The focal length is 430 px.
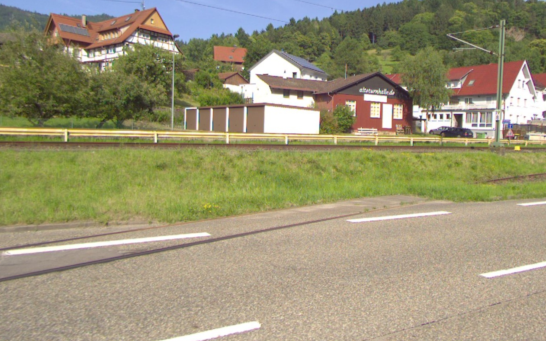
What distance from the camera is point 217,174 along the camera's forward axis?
1186 cm

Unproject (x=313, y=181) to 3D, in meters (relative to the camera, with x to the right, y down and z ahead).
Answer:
(1.23, 0.30, 12.92)

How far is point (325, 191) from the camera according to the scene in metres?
11.7

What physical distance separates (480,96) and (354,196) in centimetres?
6150

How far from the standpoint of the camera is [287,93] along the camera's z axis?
54.1m

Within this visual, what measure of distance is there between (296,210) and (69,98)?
2249 centimetres

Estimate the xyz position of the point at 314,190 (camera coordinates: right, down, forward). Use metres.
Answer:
(1.14, 0.52, 11.61)

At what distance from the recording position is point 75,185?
30.8 ft

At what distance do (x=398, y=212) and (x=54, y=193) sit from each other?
7.10m

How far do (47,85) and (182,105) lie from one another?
24865mm

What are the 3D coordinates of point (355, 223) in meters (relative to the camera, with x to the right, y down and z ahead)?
(1.56, 0.96, 8.05)

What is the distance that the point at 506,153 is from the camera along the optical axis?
2576 cm

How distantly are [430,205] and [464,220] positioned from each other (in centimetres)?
178

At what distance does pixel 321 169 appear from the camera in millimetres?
14588

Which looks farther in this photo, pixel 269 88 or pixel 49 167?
pixel 269 88

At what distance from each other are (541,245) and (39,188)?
924cm

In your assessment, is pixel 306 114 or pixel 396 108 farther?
pixel 396 108

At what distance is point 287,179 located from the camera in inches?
493

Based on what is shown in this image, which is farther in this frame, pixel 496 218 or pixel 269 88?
pixel 269 88

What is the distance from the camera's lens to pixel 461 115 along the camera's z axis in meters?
64.2

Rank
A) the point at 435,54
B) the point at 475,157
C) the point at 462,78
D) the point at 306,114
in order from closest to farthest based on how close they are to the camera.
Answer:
1. the point at 475,157
2. the point at 306,114
3. the point at 435,54
4. the point at 462,78

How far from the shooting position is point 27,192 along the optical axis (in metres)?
8.52

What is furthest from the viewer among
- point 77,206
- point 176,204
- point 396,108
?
point 396,108
